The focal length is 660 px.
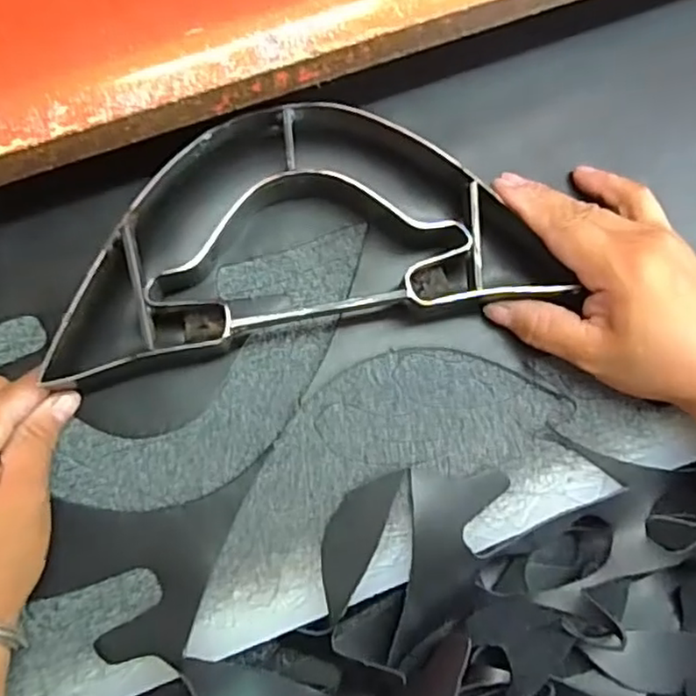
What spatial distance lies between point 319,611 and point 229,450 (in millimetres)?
91

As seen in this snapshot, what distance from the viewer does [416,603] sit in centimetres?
33.8

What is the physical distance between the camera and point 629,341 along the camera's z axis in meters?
0.316

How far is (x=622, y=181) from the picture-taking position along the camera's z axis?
1.180 ft

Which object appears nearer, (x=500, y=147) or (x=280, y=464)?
(x=280, y=464)

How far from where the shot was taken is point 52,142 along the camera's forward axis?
0.292 m

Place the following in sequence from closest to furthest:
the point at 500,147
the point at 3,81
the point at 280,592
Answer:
the point at 3,81 < the point at 280,592 < the point at 500,147

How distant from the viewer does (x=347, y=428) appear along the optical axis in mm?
346

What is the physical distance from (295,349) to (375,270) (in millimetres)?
62

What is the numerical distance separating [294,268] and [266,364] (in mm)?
54

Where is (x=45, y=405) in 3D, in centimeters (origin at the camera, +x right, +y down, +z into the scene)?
(-14.5, 2.7, 31.6)

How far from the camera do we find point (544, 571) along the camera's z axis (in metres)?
0.370

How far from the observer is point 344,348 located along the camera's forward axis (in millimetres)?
353

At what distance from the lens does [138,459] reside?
13.12 inches

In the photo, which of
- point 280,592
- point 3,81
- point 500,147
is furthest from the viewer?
point 500,147

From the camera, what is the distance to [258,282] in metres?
0.355

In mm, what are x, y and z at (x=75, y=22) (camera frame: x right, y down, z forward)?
(-112, -133, 272)

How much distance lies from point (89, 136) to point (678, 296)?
0.918 ft

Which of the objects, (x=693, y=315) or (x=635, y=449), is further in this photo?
(x=635, y=449)

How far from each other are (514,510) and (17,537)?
9.26 inches

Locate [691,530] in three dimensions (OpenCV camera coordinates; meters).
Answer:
(0.175, 0.093, 0.339)

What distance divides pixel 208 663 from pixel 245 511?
0.237 ft
